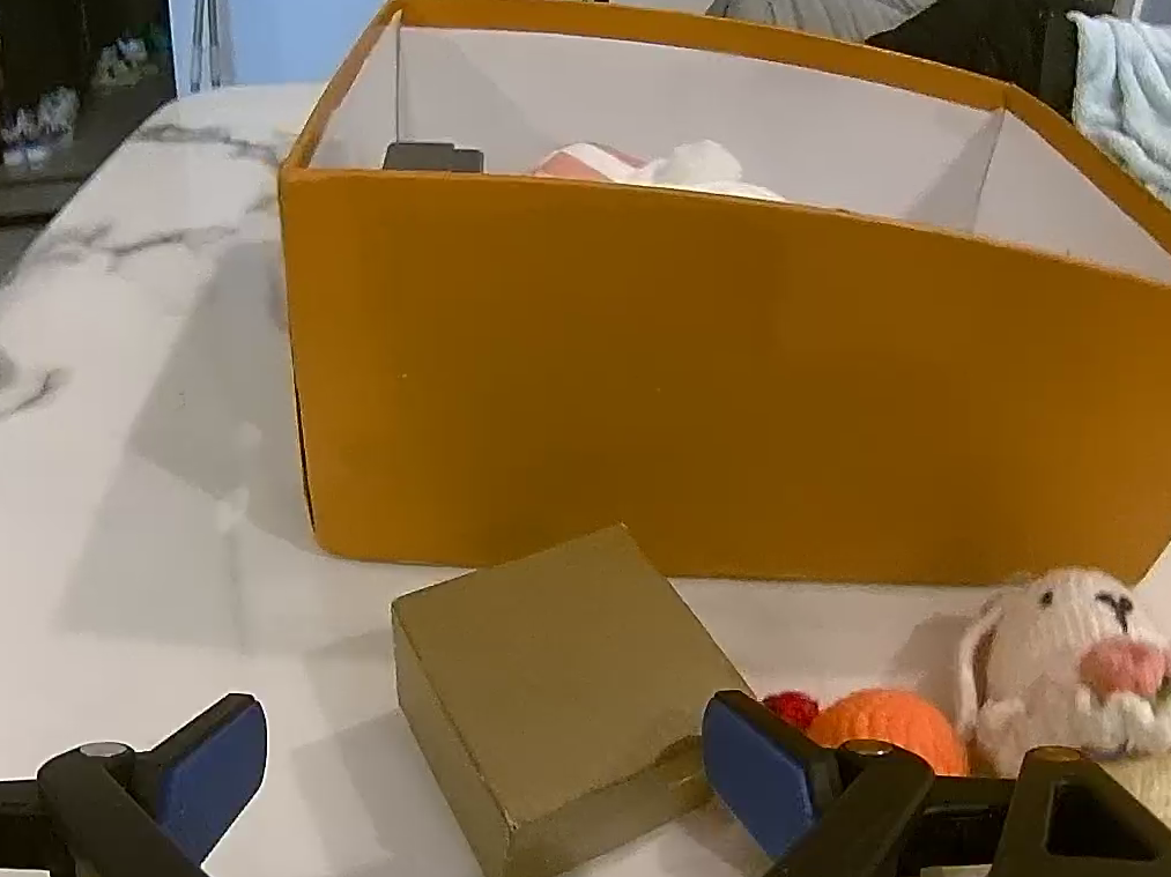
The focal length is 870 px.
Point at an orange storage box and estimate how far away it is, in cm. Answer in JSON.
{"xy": [966, 361], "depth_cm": 18.0}
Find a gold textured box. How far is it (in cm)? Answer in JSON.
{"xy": [556, 678], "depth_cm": 16.1}
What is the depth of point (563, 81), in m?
0.319
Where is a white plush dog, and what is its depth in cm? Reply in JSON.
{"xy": [1064, 658], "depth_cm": 15.2}
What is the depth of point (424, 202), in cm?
15.5
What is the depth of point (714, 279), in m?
0.169
